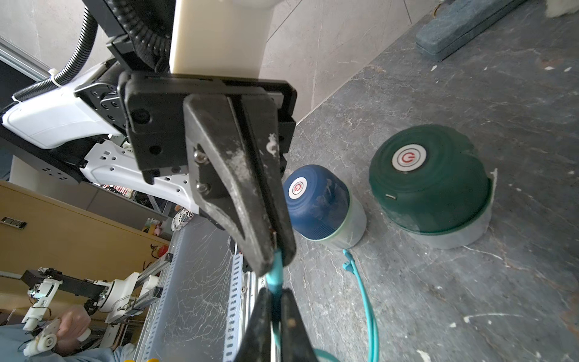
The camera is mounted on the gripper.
Query: For my lab report, what is the width of the dark blue grinder near (316, 201) in inches? Format: JSON
Result: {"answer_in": 3.2}
Query: Which is closer to where the photo was taken from, the dark green grinder near (429, 179) or the dark blue grinder near (316, 201)? Format: JSON
Result: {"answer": "dark green grinder"}
Query: How much distance lies between the dark green grinder near (429, 179) and the dark blue grinder near (316, 201), point to point in inches? Format: JSON
Result: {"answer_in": 4.3}
Query: How much length does the dark blue grinder near (316, 201) have in inches? Format: JSON
Result: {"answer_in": 5.1}
